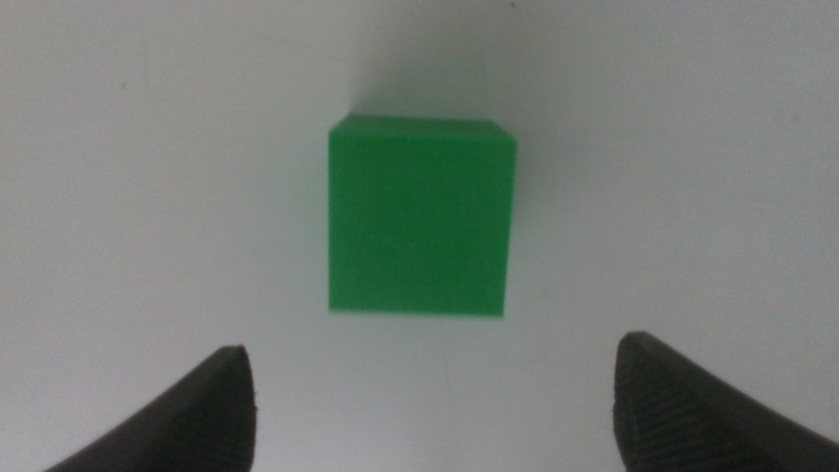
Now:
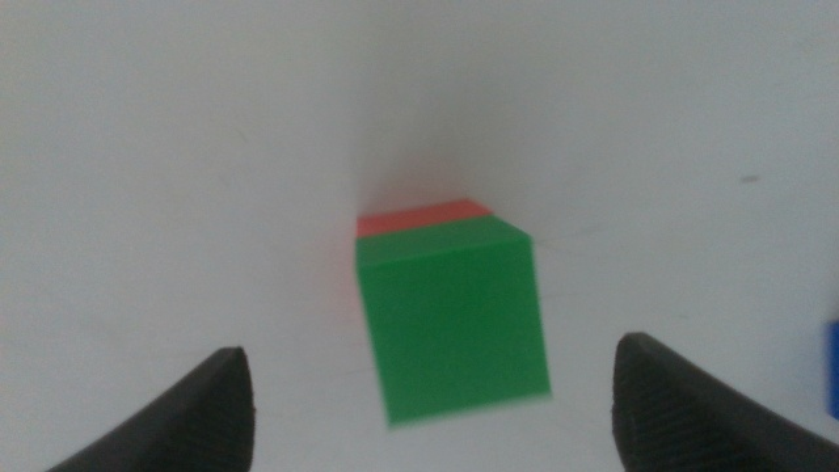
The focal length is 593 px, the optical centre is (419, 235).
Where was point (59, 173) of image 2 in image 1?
out of view
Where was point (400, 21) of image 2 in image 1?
out of view
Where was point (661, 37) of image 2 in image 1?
out of view
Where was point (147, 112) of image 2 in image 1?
out of view
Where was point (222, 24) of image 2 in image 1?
out of view
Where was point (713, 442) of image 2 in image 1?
on the gripper
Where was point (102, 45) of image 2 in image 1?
out of view
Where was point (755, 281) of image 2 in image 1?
out of view
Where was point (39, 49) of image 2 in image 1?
out of view
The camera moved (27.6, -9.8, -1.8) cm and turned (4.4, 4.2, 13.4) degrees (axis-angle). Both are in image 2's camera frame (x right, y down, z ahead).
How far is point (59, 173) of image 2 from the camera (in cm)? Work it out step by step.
Same point in image 1: out of view, so can't triangulate
Estimated depth ≈ 21.9 cm
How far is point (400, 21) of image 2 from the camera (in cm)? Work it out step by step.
Same point in image 1: out of view, so can't triangulate
Estimated depth ≈ 22.1 cm
